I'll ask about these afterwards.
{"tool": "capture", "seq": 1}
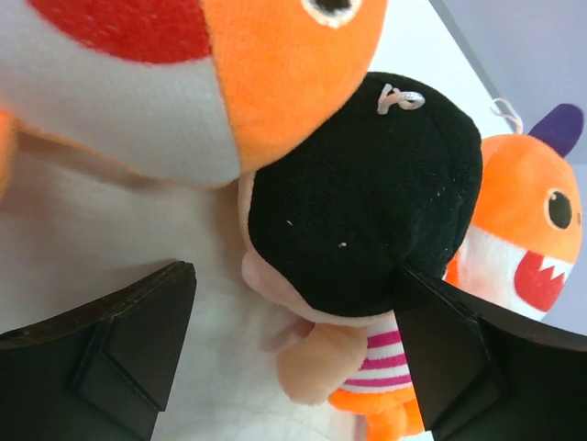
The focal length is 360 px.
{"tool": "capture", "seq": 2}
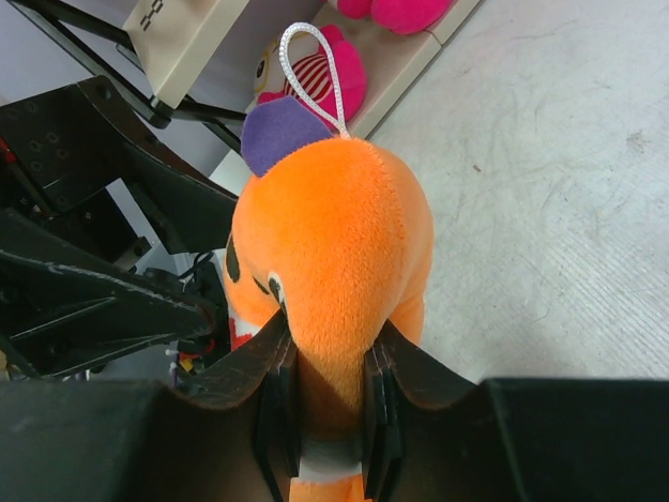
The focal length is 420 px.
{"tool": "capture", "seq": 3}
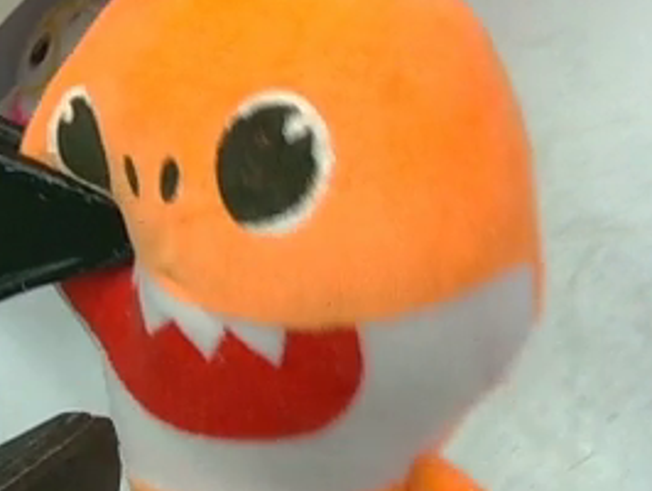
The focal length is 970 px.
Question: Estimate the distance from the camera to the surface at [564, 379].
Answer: 50.1 centimetres

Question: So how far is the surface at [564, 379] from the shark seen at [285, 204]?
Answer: 36.7 centimetres

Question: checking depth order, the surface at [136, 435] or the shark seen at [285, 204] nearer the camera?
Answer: the shark seen at [285, 204]

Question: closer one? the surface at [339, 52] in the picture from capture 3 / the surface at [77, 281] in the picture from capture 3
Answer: the surface at [339, 52] in the picture from capture 3

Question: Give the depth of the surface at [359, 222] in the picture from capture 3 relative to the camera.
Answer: 16.6 centimetres

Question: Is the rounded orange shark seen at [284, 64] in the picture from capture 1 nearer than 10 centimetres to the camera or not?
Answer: yes

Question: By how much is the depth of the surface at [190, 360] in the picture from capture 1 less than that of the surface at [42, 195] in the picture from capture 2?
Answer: 3.2 centimetres

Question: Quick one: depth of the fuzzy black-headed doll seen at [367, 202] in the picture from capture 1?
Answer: 11.1 centimetres

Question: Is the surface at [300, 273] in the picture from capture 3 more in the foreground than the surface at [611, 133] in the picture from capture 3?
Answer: yes

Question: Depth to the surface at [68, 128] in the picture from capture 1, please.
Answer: 7.0 centimetres

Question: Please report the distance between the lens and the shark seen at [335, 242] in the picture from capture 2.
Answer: 10.6 centimetres

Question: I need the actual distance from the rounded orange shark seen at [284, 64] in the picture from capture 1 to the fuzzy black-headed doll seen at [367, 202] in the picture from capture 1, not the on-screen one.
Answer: 5.4 centimetres

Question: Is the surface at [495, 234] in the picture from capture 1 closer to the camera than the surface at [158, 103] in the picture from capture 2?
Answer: yes

